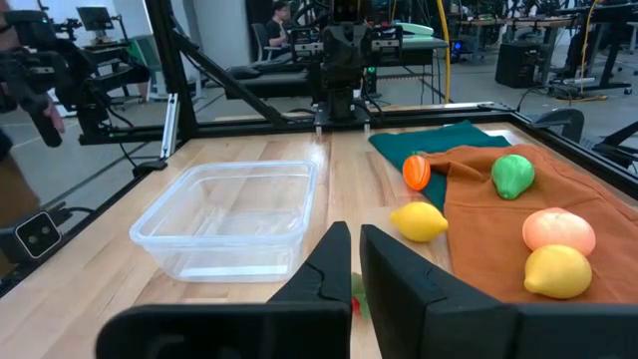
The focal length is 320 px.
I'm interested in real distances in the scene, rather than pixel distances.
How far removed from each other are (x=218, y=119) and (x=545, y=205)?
713 millimetres

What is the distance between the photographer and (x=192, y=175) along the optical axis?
398mm

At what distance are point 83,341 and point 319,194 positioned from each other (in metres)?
0.313

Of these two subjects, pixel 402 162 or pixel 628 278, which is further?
pixel 402 162

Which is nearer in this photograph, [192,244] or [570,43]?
[192,244]

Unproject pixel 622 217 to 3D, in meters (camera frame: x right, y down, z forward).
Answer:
(0.322, 0.037, 0.338)

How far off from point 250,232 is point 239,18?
196.65 inches

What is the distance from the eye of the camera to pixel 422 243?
36.0cm

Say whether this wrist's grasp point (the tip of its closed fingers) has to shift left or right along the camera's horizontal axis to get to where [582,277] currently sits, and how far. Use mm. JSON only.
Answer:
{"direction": "right", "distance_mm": 207}

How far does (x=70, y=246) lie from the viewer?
405 millimetres

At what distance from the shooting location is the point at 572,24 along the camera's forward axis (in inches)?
135.59

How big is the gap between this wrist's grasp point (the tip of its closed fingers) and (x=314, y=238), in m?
0.281

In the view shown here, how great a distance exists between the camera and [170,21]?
65.1cm

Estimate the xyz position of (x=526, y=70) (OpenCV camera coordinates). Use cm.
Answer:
(243.9, -129.9, 372.6)

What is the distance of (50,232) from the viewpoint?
38.8 cm

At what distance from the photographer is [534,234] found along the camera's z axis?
31.2 centimetres

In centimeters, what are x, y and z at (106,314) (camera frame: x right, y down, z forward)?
(-19.9, 12.5, 30.3)

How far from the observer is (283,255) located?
1.013 feet

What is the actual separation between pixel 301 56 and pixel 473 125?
0.409 m

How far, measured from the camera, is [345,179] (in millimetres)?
515

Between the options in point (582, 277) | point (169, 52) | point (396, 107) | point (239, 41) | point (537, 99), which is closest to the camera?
point (582, 277)

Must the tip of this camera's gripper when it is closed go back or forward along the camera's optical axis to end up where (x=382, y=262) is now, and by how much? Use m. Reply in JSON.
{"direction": "back", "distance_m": 0.031}

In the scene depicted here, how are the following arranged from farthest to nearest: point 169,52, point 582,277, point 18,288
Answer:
point 169,52, point 18,288, point 582,277

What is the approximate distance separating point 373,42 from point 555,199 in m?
0.357

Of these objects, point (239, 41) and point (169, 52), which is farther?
point (239, 41)

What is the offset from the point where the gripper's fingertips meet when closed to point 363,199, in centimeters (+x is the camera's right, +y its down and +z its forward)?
(5.5, 0.6, 34.7)

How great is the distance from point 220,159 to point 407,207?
40.5cm
